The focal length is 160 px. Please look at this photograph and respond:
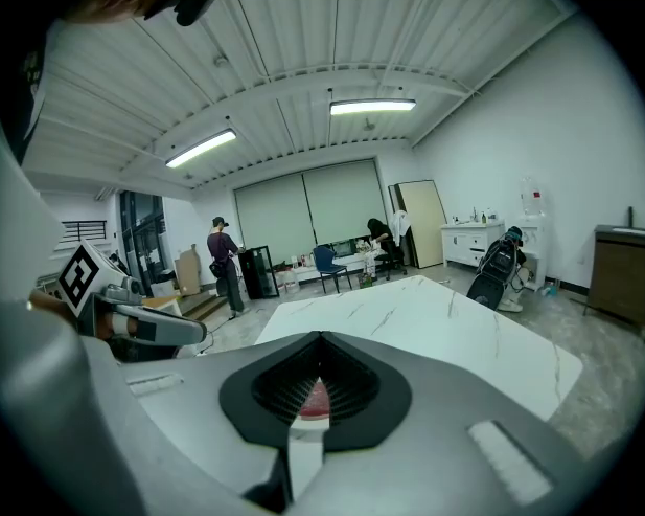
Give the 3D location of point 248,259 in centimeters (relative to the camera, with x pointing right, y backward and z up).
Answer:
(-163.4, -330.1, -2.6)

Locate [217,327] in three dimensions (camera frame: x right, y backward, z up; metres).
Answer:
(-1.739, -2.244, -1.155)

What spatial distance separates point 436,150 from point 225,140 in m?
3.87

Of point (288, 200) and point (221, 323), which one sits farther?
point (288, 200)

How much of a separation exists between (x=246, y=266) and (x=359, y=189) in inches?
125.29

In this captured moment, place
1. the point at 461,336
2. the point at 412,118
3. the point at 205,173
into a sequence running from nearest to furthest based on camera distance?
the point at 461,336 → the point at 412,118 → the point at 205,173

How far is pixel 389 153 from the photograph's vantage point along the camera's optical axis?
3.22m

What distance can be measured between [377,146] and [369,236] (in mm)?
2216

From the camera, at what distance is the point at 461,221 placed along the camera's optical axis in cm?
238.9

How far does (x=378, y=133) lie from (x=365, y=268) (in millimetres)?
2980

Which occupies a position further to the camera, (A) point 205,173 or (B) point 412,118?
(A) point 205,173

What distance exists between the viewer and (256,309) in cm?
278.7

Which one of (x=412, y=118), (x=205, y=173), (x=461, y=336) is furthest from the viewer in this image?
(x=205, y=173)

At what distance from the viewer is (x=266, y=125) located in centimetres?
205.0

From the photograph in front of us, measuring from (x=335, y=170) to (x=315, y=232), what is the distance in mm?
1623

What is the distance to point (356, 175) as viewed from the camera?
3.56 m

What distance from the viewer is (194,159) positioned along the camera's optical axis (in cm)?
223.0

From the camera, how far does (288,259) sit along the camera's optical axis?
3858mm

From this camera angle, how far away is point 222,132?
1532 mm

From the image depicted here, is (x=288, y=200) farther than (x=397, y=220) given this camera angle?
Yes

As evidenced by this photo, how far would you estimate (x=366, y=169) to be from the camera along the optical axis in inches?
138.98

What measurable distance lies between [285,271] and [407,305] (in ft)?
10.33

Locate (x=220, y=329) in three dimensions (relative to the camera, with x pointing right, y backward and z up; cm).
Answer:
(-163.2, -215.3, -113.9)
